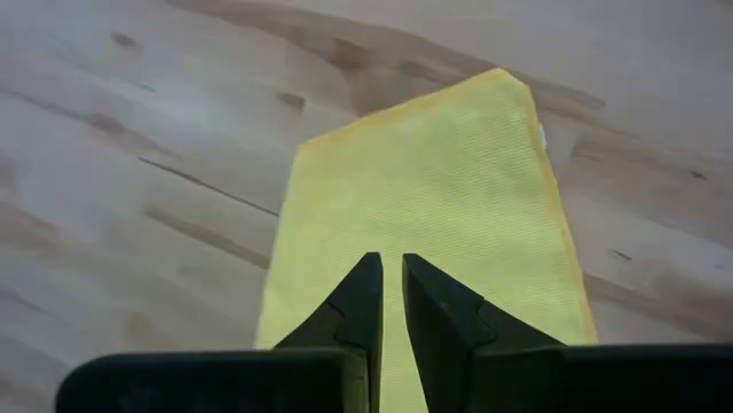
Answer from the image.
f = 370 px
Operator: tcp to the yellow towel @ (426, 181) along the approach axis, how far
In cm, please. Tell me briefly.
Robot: Estimated 13.9 cm.
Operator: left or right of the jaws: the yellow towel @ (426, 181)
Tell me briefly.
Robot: right
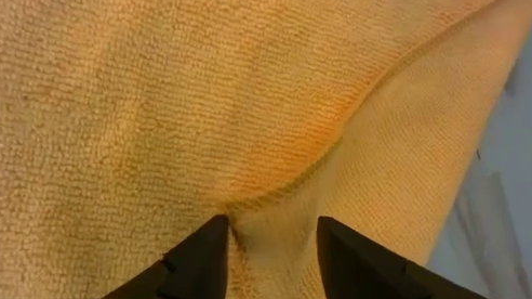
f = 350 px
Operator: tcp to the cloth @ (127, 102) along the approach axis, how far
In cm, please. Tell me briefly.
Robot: Estimated 1.0 cm.
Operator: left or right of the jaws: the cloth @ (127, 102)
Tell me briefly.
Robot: left
